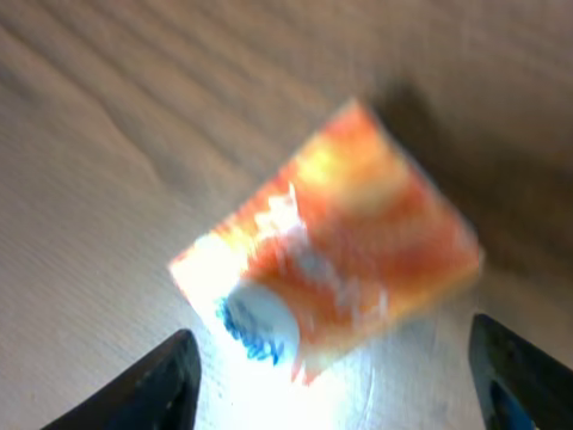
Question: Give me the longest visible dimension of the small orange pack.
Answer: 3in.

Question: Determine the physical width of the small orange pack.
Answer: 2in.

